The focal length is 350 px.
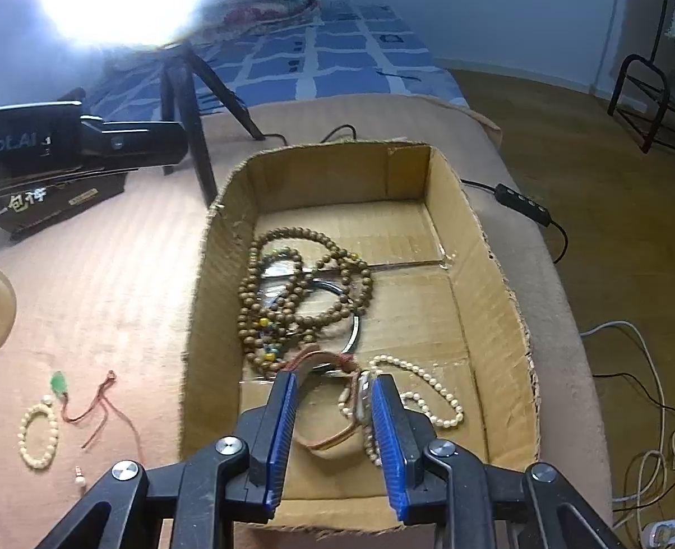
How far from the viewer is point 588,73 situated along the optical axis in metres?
1.234

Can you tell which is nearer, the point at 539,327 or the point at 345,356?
the point at 345,356

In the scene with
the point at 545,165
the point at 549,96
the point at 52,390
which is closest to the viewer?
the point at 52,390

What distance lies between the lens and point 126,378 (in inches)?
8.88

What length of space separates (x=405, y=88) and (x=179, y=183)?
38.3cm

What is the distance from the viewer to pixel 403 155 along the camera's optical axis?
0.275m

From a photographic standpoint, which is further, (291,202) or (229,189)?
(291,202)

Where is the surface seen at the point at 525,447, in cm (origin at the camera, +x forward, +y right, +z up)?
(13.6, 9.4, -8.4)

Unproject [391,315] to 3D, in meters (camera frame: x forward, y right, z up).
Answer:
(0.242, 0.038, -0.029)

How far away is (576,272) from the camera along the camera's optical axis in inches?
26.21

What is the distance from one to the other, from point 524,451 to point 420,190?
0.233 m

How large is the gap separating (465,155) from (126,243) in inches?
15.47

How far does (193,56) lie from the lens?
271 mm

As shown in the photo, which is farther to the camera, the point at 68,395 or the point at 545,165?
the point at 545,165

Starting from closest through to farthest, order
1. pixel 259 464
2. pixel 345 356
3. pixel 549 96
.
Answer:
pixel 259 464
pixel 345 356
pixel 549 96

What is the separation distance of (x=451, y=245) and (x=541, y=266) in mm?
103

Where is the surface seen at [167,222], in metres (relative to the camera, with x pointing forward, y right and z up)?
(0.331, -0.178, 0.056)

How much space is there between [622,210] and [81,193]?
1.295 metres

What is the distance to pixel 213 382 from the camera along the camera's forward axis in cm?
18.5

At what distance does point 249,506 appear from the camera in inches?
2.42

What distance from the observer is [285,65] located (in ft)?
2.045

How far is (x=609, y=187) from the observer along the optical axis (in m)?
0.853

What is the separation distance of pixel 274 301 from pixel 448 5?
1.587 m
